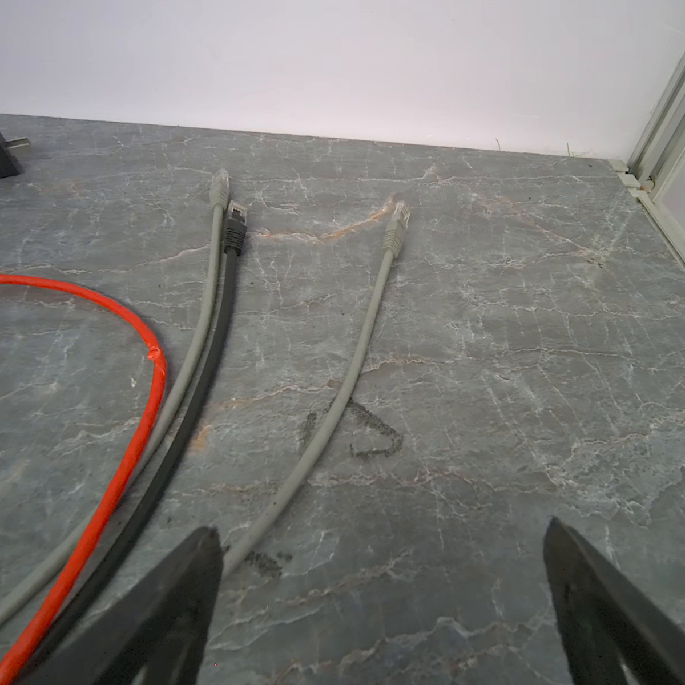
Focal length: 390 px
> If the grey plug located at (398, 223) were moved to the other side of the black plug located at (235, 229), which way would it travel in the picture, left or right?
Left.
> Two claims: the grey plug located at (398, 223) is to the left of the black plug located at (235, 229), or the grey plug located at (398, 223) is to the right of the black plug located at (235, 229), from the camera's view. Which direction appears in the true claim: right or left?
Right.
